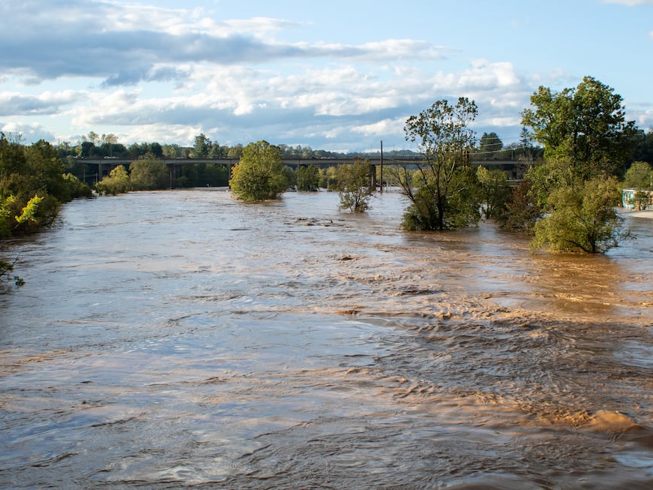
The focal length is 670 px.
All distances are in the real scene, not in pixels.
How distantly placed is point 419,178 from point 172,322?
3304cm

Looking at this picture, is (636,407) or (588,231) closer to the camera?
(636,407)

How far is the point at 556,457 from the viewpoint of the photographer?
26.7 feet

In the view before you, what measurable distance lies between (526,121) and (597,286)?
21.7 meters

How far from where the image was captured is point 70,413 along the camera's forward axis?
31.9 feet

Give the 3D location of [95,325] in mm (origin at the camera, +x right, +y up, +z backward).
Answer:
(-5372, -1867, -15661)

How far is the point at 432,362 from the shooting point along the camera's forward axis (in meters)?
12.5

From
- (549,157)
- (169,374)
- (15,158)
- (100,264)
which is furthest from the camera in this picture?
(15,158)

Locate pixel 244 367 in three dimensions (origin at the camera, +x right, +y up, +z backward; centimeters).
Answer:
(-149, -222, -1222)

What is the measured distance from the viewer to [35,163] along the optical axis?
64.5m

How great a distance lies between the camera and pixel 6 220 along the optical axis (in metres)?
33.8

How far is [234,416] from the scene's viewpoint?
9568 mm

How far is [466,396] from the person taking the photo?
10.5 m

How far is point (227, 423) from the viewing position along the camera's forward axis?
30.6 feet

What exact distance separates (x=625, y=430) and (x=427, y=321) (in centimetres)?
720

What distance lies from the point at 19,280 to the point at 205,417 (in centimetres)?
1390

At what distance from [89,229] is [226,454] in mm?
39363

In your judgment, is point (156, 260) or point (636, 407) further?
point (156, 260)

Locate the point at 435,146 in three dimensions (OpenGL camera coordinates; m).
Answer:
(6.88, 6.18, -42.12)

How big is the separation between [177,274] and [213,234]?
17.5 meters

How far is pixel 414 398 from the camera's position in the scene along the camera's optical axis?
1043 cm

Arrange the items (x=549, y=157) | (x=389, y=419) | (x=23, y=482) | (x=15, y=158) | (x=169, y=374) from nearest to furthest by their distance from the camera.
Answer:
1. (x=23, y=482)
2. (x=389, y=419)
3. (x=169, y=374)
4. (x=549, y=157)
5. (x=15, y=158)

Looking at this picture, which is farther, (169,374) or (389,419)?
(169,374)
